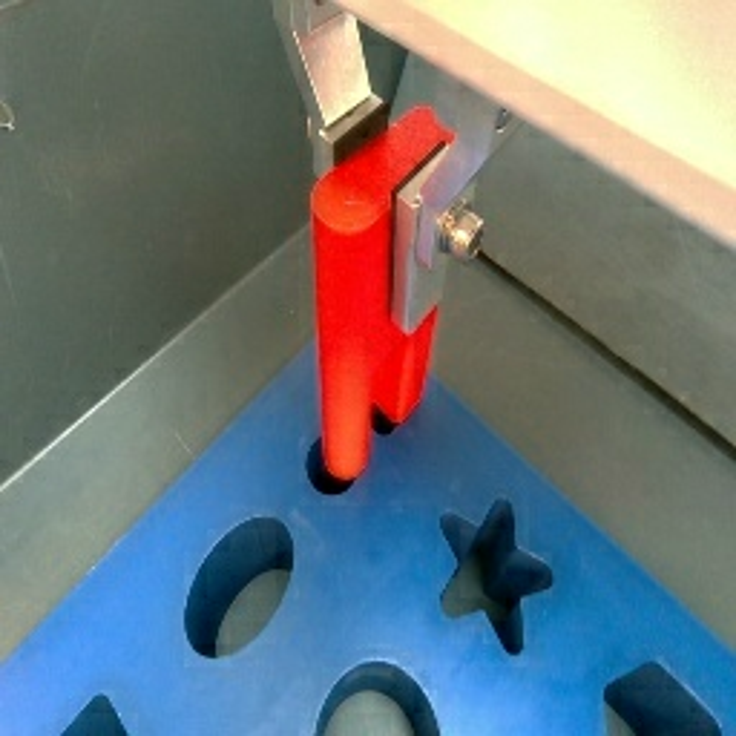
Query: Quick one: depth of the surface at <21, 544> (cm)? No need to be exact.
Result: I'd say 22 centimeters.
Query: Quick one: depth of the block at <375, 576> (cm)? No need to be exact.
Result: I'd say 17 centimeters.
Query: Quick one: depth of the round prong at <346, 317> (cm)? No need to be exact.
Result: I'd say 13 centimeters.
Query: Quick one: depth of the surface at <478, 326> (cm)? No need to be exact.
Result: I'd say 30 centimeters.
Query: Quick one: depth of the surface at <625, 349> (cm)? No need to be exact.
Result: I'd say 28 centimeters.
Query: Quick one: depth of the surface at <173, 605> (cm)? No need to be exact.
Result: I'd say 17 centimeters.
